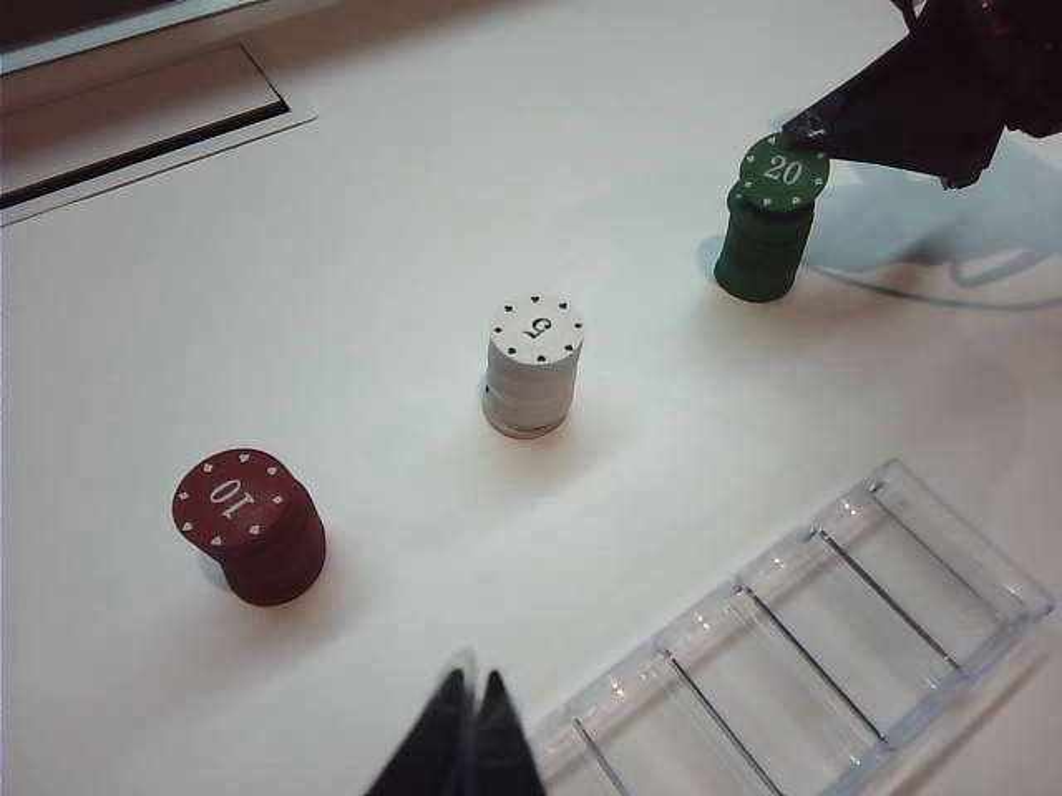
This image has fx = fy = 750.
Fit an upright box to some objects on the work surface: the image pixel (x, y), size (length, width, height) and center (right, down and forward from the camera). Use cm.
- red poker chip stack: [243, 508], [4.0, 3.7, 5.3], [-9.9, 5.0, 27.8] cm
- white poker chip stack: [536, 340], [4.0, 3.6, 5.3], [0.2, -0.9, 32.0] cm

